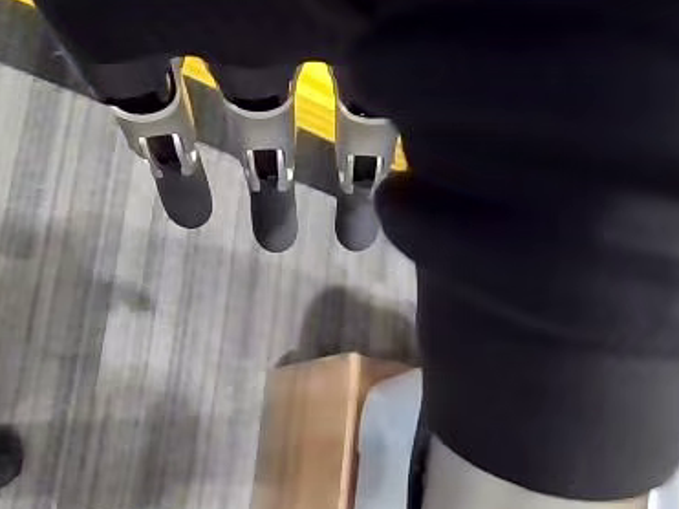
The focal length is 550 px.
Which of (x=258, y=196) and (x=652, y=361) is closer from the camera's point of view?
(x=652, y=361)

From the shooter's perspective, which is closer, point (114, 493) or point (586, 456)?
point (586, 456)

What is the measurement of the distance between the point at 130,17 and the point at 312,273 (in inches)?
23.86

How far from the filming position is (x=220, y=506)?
22.88 inches

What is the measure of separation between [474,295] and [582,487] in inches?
1.43

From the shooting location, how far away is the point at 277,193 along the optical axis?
202mm

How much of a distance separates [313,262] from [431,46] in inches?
25.07

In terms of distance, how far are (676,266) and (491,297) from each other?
0.86 inches

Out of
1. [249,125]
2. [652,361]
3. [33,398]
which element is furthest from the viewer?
[33,398]

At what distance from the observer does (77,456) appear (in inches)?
21.28

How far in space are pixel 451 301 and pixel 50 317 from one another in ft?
1.860

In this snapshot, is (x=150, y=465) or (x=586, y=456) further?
(x=150, y=465)

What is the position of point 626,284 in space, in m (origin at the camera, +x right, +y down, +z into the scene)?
(0.033, 0.004, 0.062)

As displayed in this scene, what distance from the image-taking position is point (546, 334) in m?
0.070

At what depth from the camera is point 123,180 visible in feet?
2.037

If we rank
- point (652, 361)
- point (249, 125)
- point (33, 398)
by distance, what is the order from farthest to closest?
point (33, 398) > point (249, 125) > point (652, 361)

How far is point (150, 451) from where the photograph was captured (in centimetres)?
56.8

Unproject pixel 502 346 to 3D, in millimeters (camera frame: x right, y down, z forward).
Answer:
(23, 13, 75)

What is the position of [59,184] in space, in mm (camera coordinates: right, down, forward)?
(-279, -67, 591)

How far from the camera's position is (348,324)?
69.8 centimetres

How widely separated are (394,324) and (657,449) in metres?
0.657

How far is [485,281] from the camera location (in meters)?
0.071

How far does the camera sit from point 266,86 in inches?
5.86
